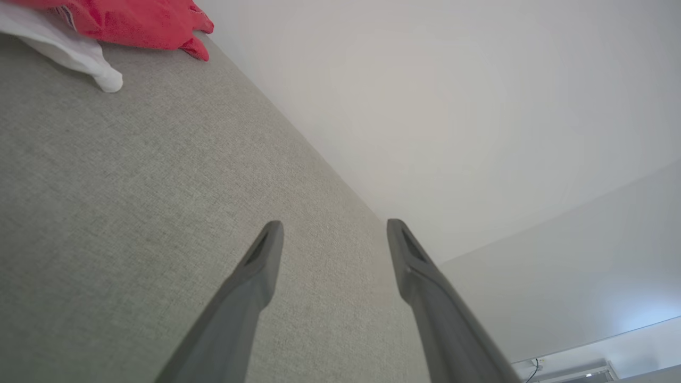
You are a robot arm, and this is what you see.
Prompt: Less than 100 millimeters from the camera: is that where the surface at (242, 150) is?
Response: no

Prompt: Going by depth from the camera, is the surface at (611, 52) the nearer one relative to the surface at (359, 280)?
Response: no

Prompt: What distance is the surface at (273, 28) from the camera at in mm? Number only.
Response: 471

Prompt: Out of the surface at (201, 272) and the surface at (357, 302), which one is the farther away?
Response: surface at (357, 302)

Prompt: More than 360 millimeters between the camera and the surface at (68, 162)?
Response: no

